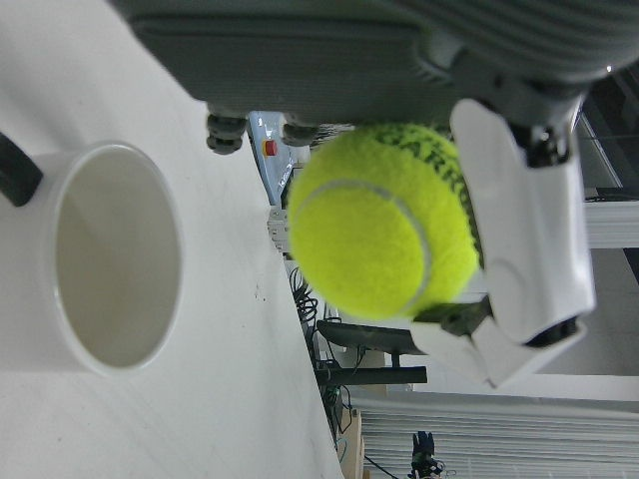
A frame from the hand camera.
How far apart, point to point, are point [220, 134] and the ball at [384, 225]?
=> About 0.089 metres
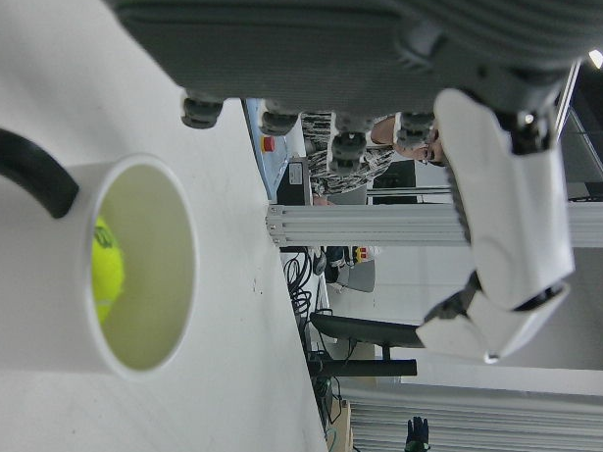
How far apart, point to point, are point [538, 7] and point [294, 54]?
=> About 0.044 metres
